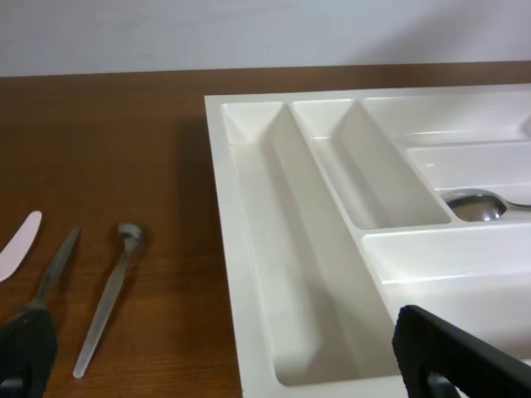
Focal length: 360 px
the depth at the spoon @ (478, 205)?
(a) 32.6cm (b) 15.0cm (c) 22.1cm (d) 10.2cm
(a) 32.6cm

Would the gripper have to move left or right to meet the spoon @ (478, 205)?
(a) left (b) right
(b) right

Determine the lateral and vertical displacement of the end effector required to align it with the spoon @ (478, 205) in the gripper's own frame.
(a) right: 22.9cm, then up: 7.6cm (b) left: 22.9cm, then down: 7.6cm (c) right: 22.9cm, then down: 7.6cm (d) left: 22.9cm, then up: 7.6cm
(c) right: 22.9cm, then down: 7.6cm

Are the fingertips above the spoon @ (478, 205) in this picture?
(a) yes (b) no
(b) no

